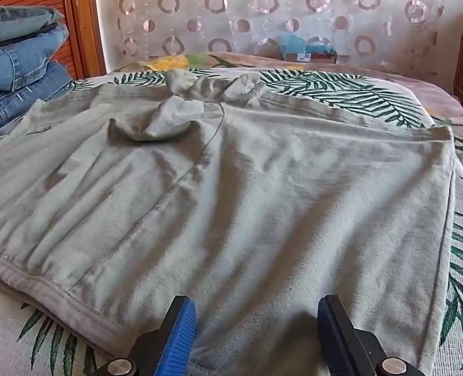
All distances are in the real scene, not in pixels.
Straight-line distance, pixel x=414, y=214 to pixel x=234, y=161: 11 cm.
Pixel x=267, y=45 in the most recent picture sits 196 cm from the camera.
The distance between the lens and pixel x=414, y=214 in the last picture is 15 cm.
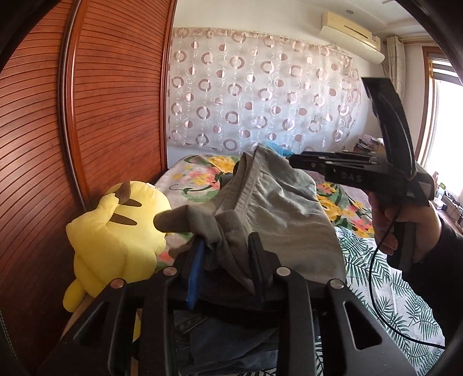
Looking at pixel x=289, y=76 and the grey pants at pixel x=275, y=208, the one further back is pixel x=289, y=76.
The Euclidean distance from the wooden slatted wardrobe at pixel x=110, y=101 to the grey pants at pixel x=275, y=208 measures 66 cm.
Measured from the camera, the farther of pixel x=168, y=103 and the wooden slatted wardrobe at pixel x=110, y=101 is pixel x=168, y=103.
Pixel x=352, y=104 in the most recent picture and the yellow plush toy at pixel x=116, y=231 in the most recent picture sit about 235 cm from each other.
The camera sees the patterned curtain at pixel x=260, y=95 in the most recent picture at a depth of 164 cm.
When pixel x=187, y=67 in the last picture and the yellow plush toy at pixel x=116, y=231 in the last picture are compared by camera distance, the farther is pixel x=187, y=67 in the last picture.
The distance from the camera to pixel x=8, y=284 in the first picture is 15 cm.
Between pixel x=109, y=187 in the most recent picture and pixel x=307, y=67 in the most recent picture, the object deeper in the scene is pixel x=307, y=67 in the most recent picture.
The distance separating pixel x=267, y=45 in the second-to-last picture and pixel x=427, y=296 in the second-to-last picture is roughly 209 cm.
